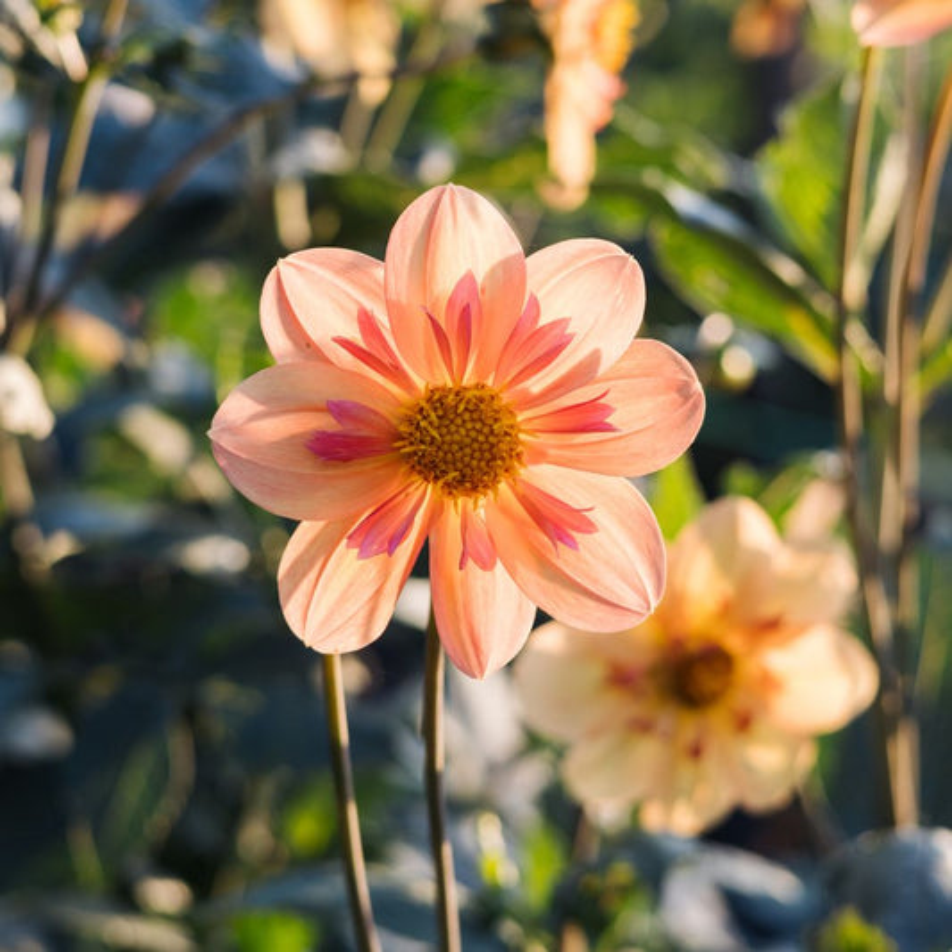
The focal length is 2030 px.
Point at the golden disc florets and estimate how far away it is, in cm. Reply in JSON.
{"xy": [461, 440], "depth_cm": 36.3}
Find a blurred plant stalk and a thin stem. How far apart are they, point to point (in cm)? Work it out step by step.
Blurred plant stalk: pixel (892, 417), depth: about 48.0 cm
Thin stem: pixel (852, 427), depth: about 48.3 cm
Difference across the image: about 0.9 cm
Depth difference = 48.3 - 48.0 = 0.3 cm
Straight-line distance = sqrt(difference across the image^2 + depth difference^2) = sqrt(0.9^2 + 0.3^2) = 0.9 cm
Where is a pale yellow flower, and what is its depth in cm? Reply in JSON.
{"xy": [704, 677], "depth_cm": 49.9}
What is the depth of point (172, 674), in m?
0.617
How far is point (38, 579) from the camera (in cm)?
61.0
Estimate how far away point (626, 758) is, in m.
0.495
